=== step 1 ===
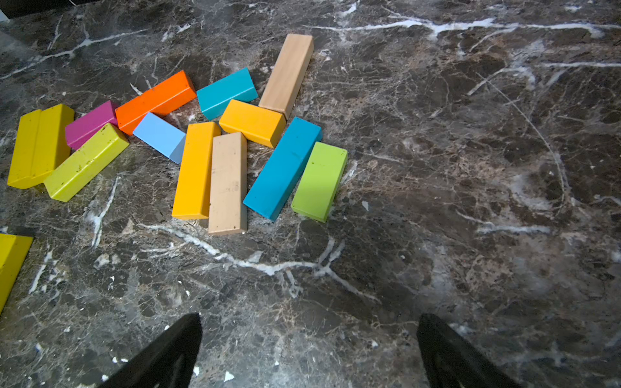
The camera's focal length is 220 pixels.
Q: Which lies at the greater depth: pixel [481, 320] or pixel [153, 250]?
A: pixel [153, 250]
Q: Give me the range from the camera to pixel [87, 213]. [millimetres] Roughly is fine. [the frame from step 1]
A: 232 millimetres
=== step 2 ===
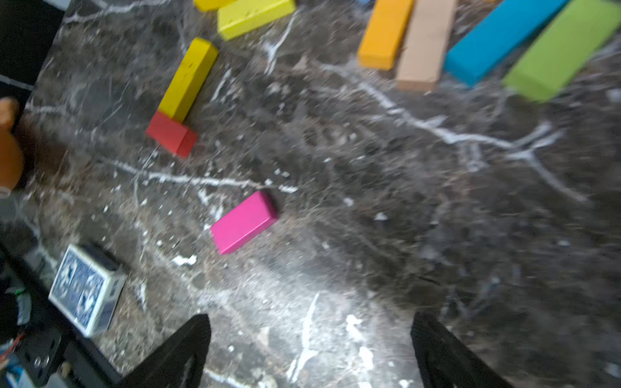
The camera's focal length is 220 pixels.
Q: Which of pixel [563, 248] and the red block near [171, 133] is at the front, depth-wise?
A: pixel [563, 248]
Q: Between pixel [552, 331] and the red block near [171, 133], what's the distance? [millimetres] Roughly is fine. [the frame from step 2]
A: 355 millimetres
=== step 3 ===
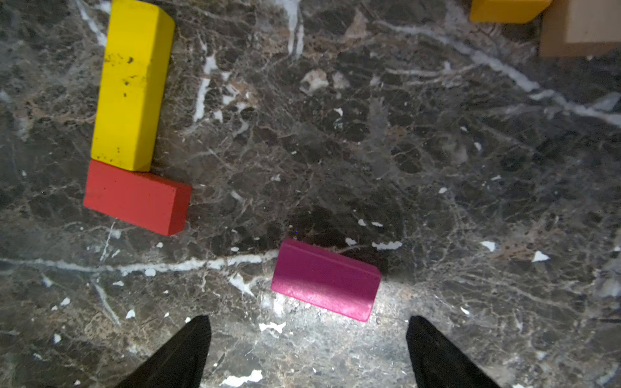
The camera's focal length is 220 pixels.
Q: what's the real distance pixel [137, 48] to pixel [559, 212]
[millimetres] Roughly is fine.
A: 257 millimetres
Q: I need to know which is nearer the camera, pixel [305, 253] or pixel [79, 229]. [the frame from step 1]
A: pixel [305, 253]
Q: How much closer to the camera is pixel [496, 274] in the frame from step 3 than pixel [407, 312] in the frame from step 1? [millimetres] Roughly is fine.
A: 29 millimetres
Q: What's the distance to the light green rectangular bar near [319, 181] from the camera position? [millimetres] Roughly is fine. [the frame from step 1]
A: 183 millimetres
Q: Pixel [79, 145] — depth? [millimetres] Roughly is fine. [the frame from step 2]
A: 325 millimetres
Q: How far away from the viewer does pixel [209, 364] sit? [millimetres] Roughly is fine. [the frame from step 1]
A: 170 millimetres
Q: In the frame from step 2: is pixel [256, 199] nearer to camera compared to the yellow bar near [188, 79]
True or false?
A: true
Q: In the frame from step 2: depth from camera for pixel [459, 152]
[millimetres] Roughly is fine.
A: 165 millimetres
